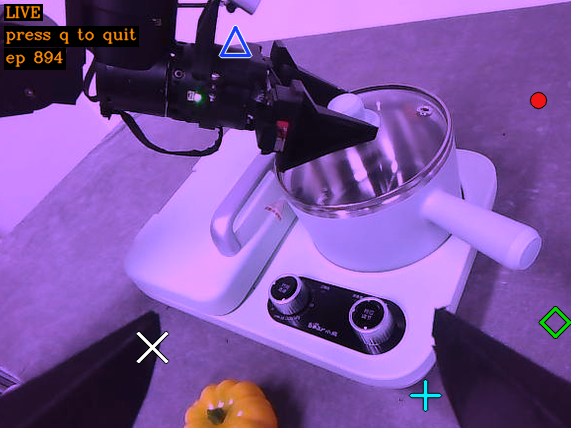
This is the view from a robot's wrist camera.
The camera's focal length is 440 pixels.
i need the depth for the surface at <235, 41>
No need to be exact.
Roughly 104 cm.
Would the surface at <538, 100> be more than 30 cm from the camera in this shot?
Yes.
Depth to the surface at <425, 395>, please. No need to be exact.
About 37 cm from the camera.
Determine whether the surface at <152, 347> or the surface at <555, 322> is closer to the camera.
The surface at <152, 347> is the nearer one.
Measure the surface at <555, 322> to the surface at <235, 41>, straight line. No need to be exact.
roughly 91 cm
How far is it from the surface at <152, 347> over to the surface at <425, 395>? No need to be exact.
Estimated: 31 cm.
